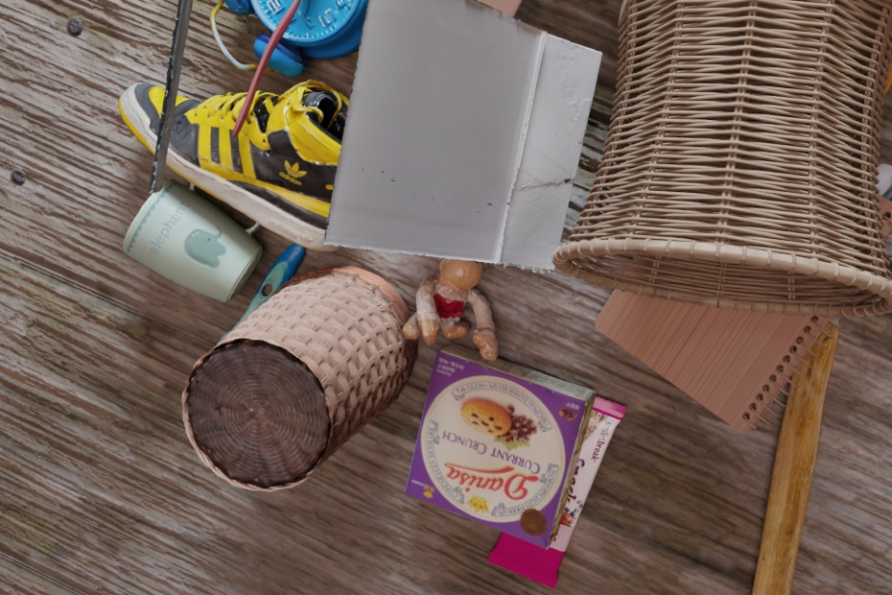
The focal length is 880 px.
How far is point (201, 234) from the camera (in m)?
0.772
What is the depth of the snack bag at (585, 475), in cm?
82.0
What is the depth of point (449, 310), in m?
0.744
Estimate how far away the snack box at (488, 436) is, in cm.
80.0
